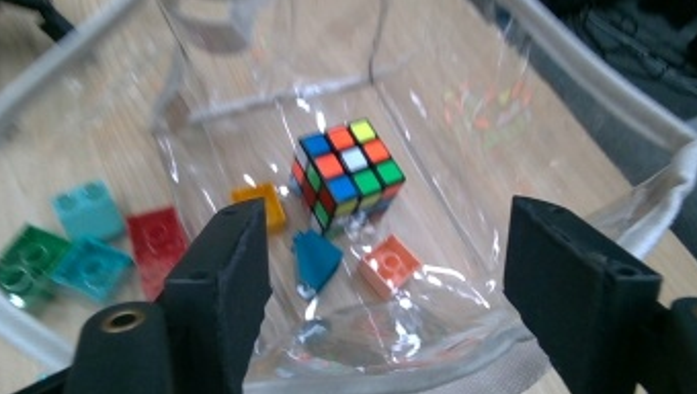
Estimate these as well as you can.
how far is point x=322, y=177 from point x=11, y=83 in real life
25.9 cm.
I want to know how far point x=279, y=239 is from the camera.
32.2 cm.
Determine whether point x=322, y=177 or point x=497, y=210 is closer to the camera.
Point x=322, y=177.
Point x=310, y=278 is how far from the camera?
28.0 cm.
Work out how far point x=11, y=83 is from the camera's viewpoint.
34.0 cm.
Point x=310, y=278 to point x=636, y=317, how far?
22.5 cm.
